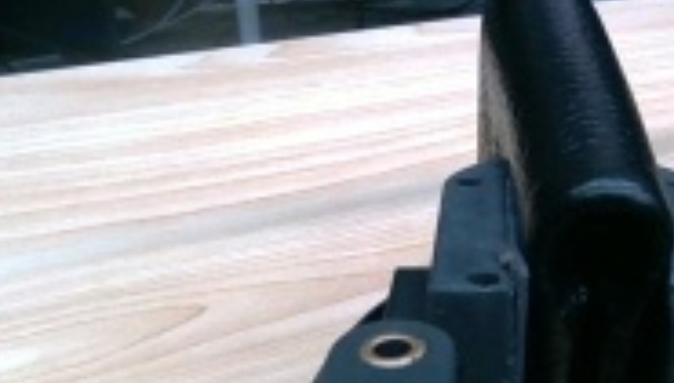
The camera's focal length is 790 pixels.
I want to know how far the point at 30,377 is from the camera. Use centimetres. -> 22.7 cm
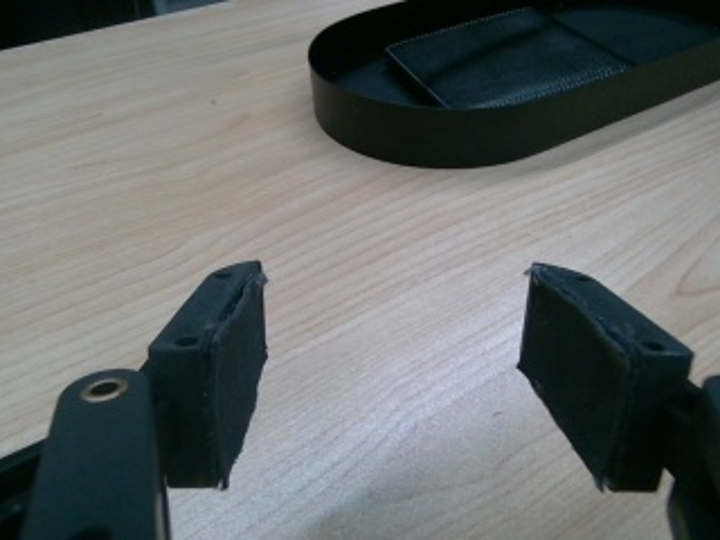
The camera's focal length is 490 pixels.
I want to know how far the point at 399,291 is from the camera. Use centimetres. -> 17.9 cm
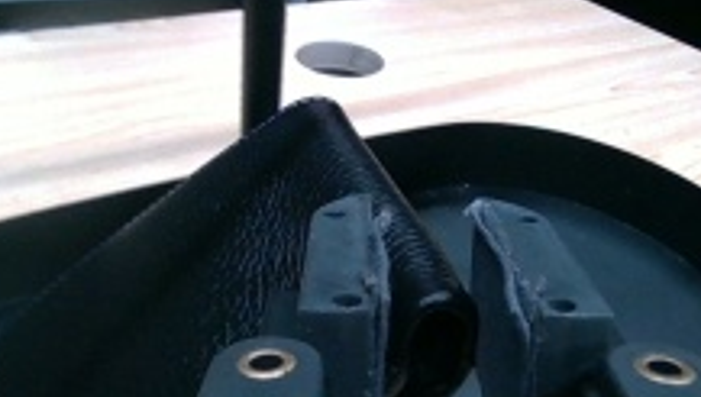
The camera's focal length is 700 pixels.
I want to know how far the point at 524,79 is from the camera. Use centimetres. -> 40.1 cm
